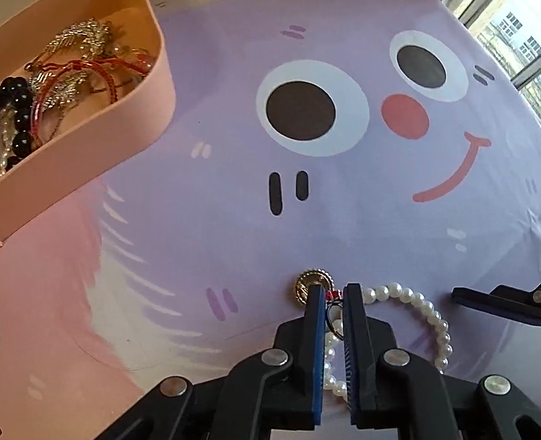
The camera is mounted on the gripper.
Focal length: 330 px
The spot at column 533, row 336 — depth (cm)? Round it. Write numbers in words.
sixteen centimetres
The spot at column 495, row 132: less than 10 centimetres from camera? Reply YES or NO.
NO
Say whether the spot at column 260, row 50 is located less than 36 centimetres from the camera that shot this. Reply YES or NO.
YES
What distance separates the spot at column 134, row 172 from the camera (cm)? Round it. Write numbers in words.
sixteen centimetres
Which lies at the greater depth: the spot at column 218, row 76 or the spot at column 377, row 418?
the spot at column 218, row 76
depth of the spot at column 470, row 219
I need it in cm. Round it. Write numbers in words.
seventeen centimetres
I'd like to know the distance between the spot at column 134, row 172 and the spot at column 260, row 50. I need it in cm. Round it. Write numbers in words.
eleven centimetres
What's the 3D distance the spot at column 495, row 132 to the spot at column 218, row 76 (cm)? Round it. Write numbers in words.
twenty centimetres
